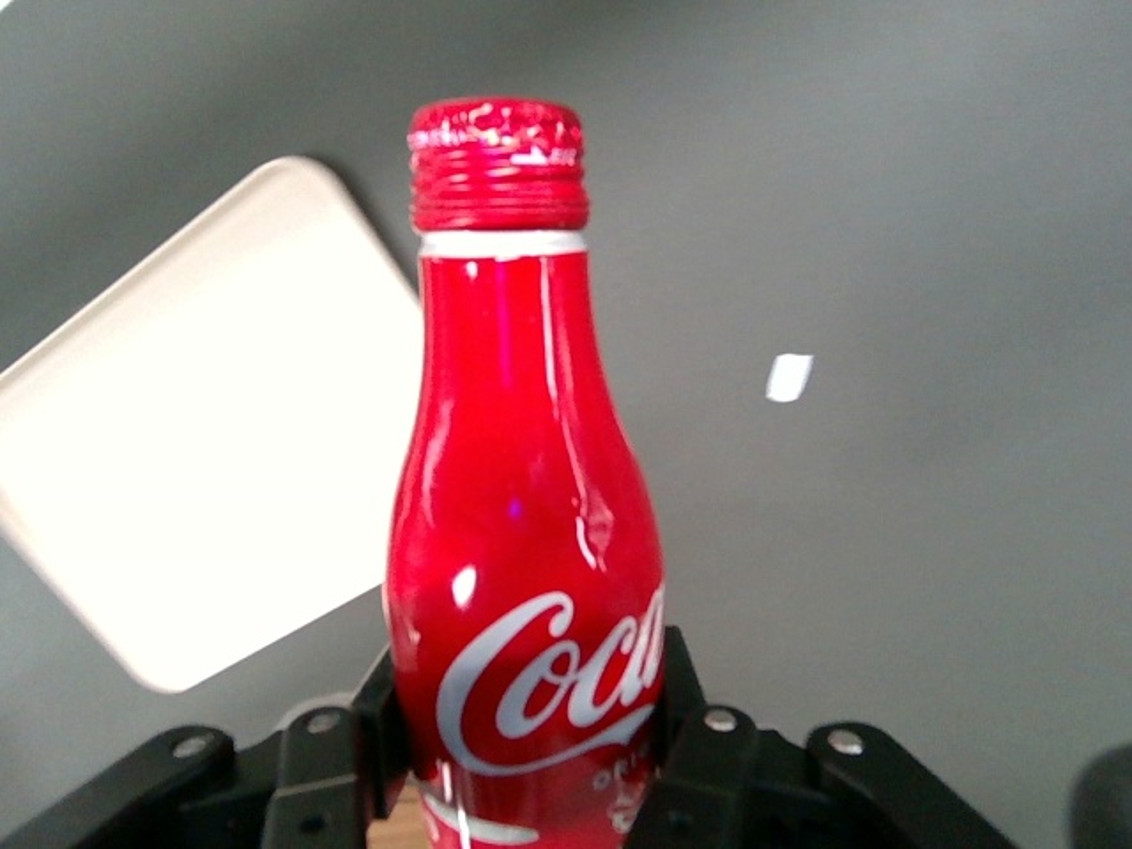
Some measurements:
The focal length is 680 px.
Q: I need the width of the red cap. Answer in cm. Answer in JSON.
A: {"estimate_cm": 2.4}
